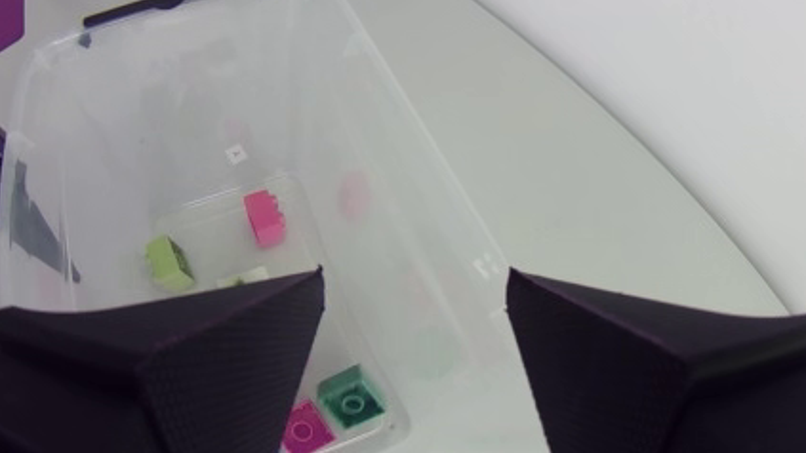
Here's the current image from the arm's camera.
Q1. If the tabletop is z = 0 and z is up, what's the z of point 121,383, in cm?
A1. 26.0 cm

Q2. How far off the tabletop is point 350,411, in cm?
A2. 2.3 cm

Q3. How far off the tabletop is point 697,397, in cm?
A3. 26.6 cm

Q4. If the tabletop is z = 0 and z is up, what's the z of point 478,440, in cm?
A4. 0.0 cm

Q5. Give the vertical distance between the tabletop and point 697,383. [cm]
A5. 26.7 cm

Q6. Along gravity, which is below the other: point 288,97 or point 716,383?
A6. point 288,97

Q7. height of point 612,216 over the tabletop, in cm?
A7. 0.0 cm

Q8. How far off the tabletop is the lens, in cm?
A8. 31.3 cm

